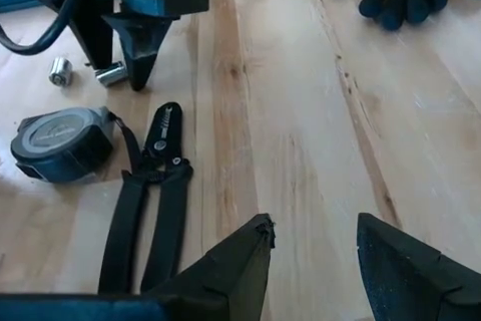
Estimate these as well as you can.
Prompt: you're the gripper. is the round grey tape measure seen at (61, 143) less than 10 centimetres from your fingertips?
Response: no

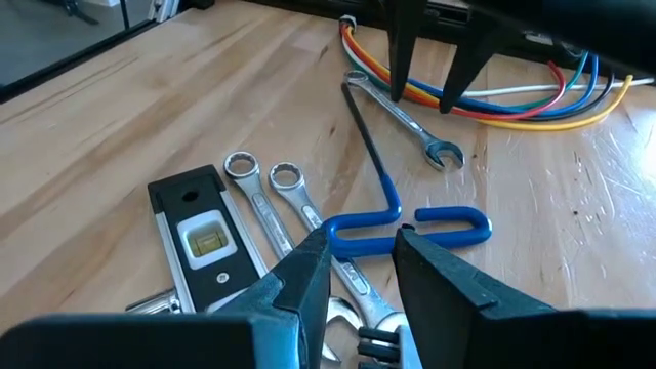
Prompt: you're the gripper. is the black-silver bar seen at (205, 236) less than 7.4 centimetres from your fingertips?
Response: no

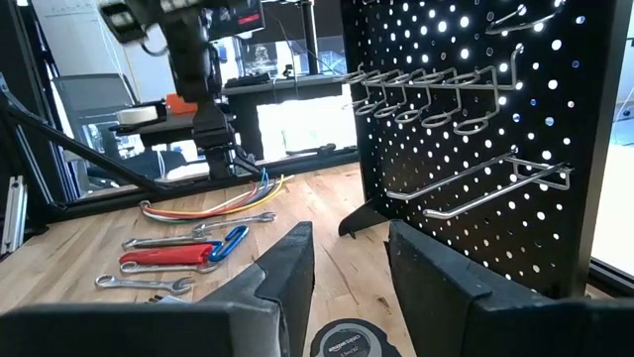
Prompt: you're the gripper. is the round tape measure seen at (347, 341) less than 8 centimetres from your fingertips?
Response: no

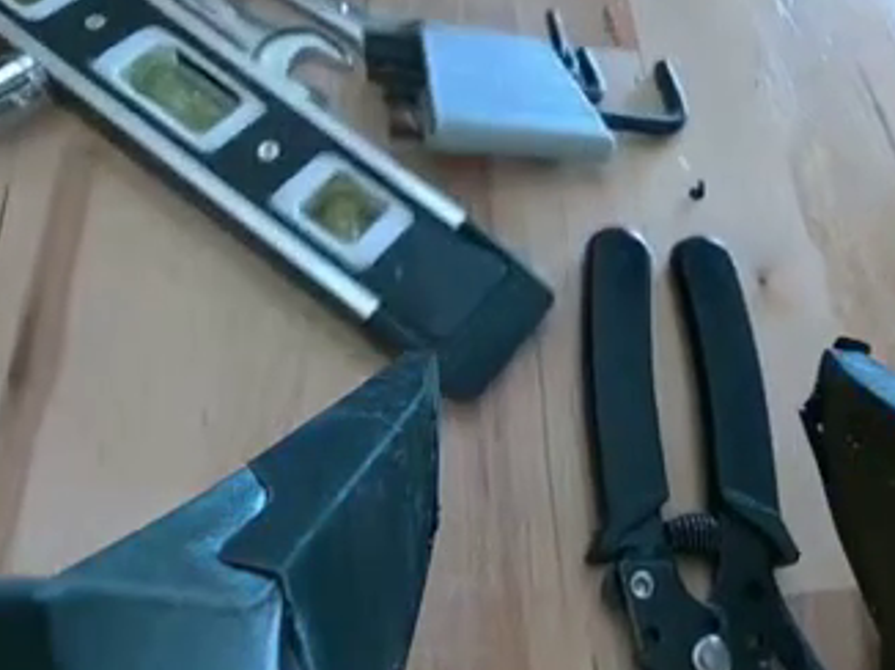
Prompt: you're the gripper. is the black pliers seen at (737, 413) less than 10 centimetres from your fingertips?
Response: no

